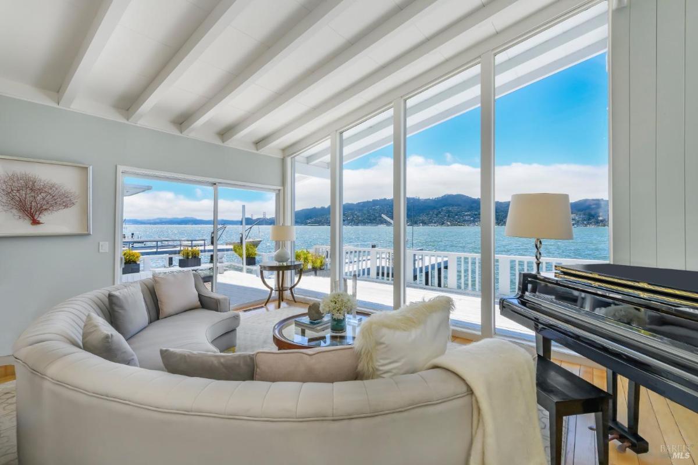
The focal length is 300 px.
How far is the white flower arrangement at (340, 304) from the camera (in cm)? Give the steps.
Endpoints: (320, 305), (356, 304)
Actual size: about 28.3 cm
Size in the image = sqrt((356 - 320)^2 + (305 - 304)^2) = 36 px
Depth = focal length * actual size / size in the image = 300 * 28.3 / 36 = 235.8 cm
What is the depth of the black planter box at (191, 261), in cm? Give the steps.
Endpoints: (178, 263), (201, 261)
Actual size: about 31.0 cm
Size in the image = sqrt((201 - 178)^2 + (263 - 261)^2) = 23 px
Depth = focal length * actual size / size in the image = 300 * 31.0 / 23 = 404.3 cm
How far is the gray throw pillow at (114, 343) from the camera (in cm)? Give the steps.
Endpoints: (81, 339), (139, 363)
Actual size: about 28.6 cm
Size in the image = sqrt((139 - 81)^2 + (363 - 339)^2) = 63 px
Depth = focal length * actual size / size in the image = 300 * 28.6 / 63 = 136.2 cm
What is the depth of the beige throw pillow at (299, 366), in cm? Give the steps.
Endpoints: (254, 369), (357, 362)
Actual size: about 37.0 cm
Size in the image = sqrt((357 - 254)^2 + (369 - 362)^2) = 103 px
Depth = focal length * actual size / size in the image = 300 * 37.0 / 103 = 107.8 cm
